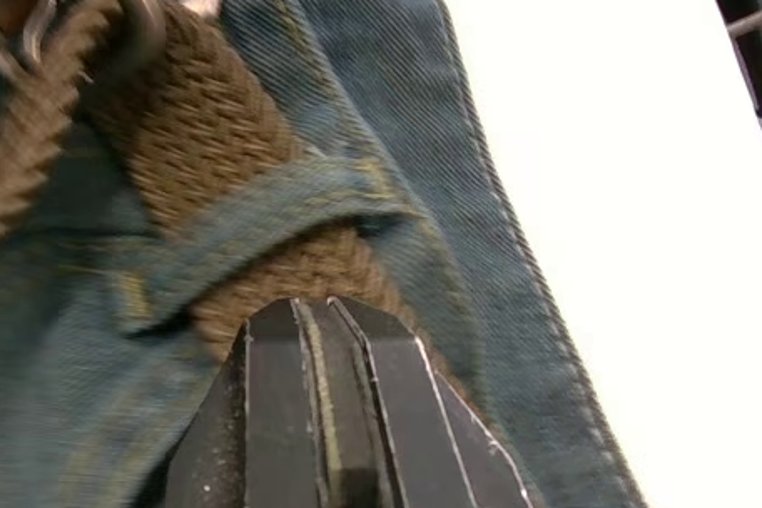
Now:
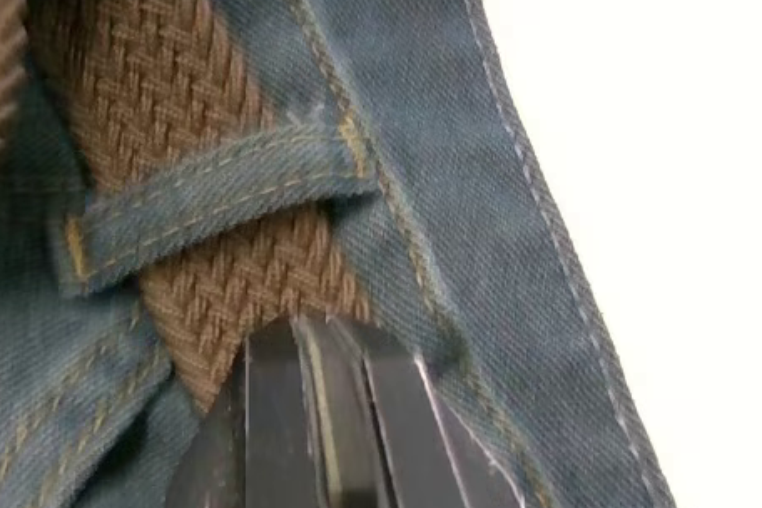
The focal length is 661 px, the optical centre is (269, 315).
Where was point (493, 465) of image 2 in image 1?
on the gripper
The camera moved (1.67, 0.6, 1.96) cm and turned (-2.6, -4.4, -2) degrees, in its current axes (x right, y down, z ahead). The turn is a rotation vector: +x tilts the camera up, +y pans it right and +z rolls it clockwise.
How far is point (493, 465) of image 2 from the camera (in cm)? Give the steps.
Match in image 1: it moves with the camera, so can't triangulate
Depth ~ 6.4 cm
